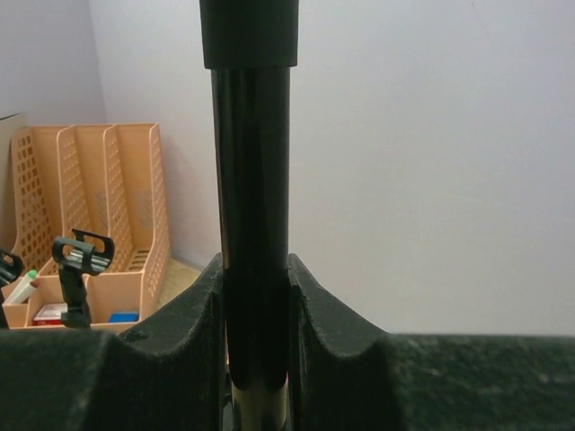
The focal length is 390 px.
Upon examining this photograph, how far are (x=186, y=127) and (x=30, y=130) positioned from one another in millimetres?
291

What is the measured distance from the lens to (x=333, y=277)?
60.9 centimetres

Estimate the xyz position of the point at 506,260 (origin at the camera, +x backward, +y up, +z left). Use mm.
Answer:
(-451, -51, -244)

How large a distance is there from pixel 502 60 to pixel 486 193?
0.447 ft

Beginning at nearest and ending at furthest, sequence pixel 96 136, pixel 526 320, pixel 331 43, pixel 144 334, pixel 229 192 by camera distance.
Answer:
pixel 144 334
pixel 229 192
pixel 526 320
pixel 331 43
pixel 96 136

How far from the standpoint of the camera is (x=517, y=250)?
441mm

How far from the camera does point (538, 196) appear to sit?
0.414 m

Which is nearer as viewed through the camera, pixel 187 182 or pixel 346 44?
pixel 346 44

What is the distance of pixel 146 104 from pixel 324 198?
17.35 inches

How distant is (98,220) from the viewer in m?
0.786

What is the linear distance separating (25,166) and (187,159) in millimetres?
299

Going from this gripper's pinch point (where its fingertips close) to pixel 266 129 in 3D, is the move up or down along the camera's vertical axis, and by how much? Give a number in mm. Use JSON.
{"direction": "up", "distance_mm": 38}

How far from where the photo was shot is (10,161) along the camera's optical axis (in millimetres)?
659

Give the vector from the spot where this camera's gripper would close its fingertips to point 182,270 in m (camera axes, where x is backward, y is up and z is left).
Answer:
(-0.556, -0.084, 0.182)

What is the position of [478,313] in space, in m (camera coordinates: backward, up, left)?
(-0.488, -0.120, -0.232)

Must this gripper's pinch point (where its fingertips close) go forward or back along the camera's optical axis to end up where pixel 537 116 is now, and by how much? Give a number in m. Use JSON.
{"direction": "forward", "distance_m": 0.245}

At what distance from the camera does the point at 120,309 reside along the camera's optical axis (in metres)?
0.584

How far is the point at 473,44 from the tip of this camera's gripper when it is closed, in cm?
37.8

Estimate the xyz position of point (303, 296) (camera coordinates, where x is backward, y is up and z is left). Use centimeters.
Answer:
(-10.0, -2.1, -0.4)

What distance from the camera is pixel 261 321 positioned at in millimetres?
110

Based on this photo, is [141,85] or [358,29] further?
[141,85]

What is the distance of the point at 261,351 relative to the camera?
0.112 meters

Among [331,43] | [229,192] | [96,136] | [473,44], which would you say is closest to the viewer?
[229,192]

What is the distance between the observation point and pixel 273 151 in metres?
0.095

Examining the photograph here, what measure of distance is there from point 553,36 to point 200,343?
43.3cm

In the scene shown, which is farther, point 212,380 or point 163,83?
point 163,83

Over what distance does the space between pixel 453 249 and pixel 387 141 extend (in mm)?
153
